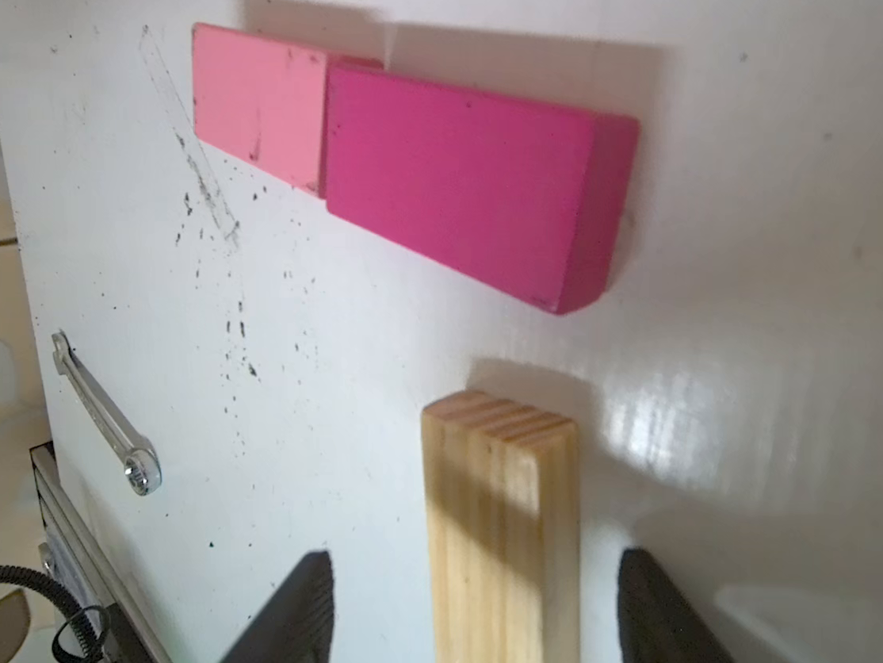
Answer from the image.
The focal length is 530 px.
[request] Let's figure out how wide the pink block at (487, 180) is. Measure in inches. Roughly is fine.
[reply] Roughly 1 inch.
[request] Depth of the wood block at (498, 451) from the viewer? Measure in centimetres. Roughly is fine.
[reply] Depth: 10 centimetres.
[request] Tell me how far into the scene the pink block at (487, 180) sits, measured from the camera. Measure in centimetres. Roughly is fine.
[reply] The camera is 8 centimetres from the pink block at (487, 180).
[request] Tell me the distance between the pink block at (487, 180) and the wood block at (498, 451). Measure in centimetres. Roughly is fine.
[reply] Looks like 4 centimetres.
